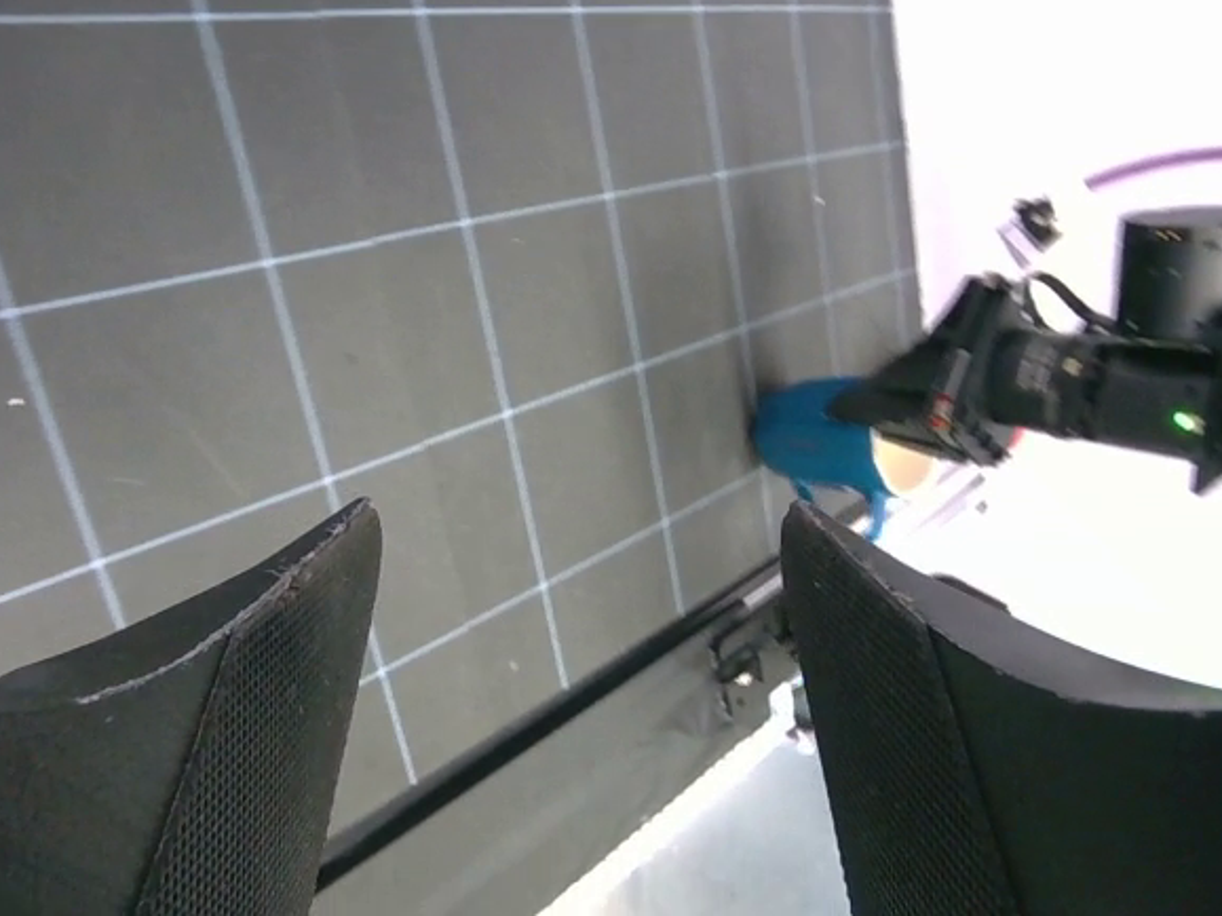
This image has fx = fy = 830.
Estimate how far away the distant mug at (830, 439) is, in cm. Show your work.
True span ≈ 11.8 cm
Endpoints: (771, 389), (898, 497)
Span in the image = √((898 − 771)² + (497 − 389)²) = 167 px
Distance = focal length × true span / span in the image = 830 × 11.8 / 167 = 58.6 cm
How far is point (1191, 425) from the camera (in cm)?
38.9
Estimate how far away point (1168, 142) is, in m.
0.633
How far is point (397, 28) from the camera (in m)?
0.415
